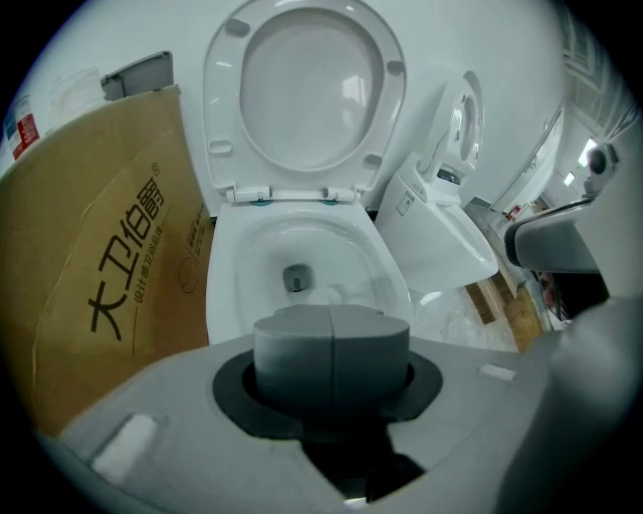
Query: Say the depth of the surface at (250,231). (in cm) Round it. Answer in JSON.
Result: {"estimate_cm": 29}
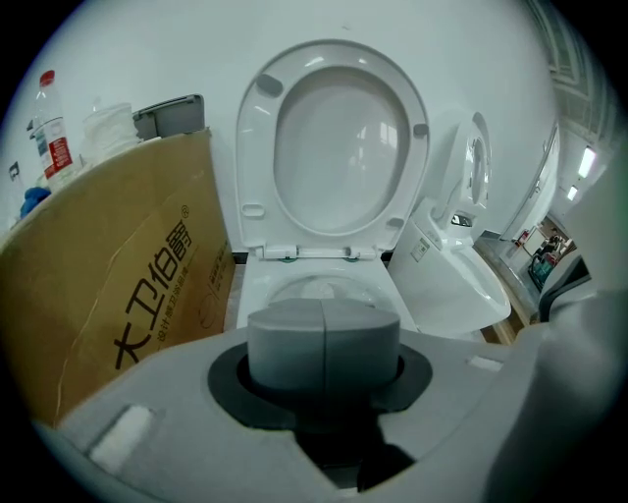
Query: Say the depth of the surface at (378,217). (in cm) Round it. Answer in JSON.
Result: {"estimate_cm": 29}
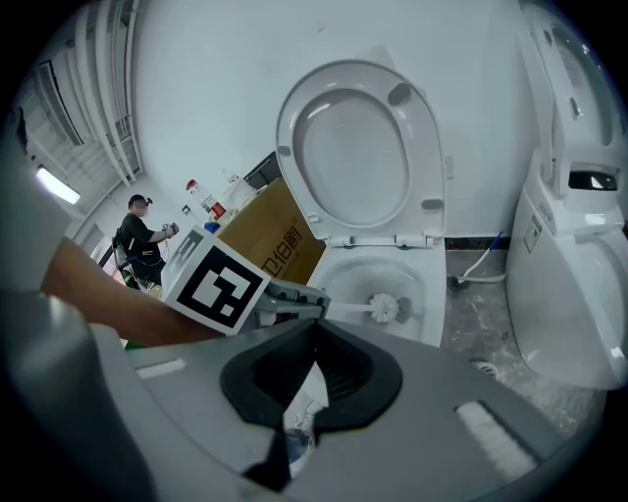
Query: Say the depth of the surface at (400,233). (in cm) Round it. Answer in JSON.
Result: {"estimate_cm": 33}
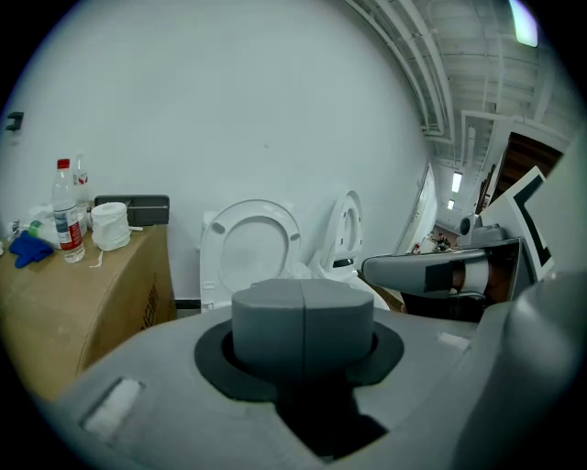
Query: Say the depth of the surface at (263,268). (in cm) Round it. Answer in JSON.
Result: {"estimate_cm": 50}
